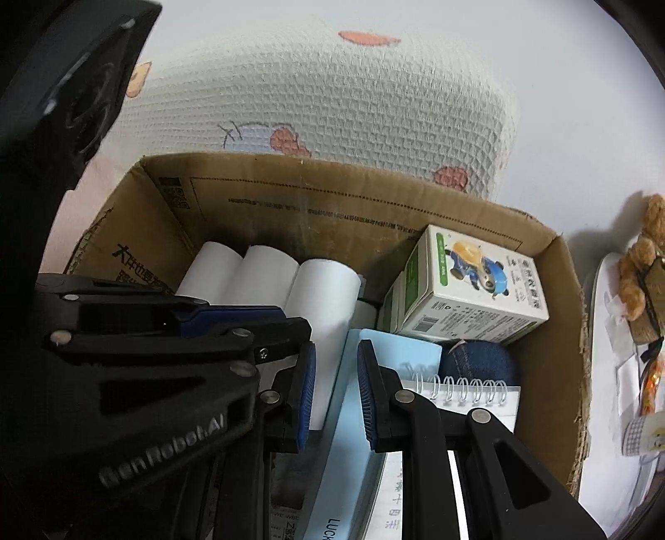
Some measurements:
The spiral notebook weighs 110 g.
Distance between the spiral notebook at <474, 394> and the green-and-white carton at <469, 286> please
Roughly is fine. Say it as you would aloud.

Fifty-seven millimetres.

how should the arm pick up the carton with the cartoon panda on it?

grip opposite sides gently, don't crush

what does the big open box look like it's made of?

It looks like brown corrugated cardboard.

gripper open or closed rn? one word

Open

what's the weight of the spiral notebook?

The spiral notebook weighs 110 g.

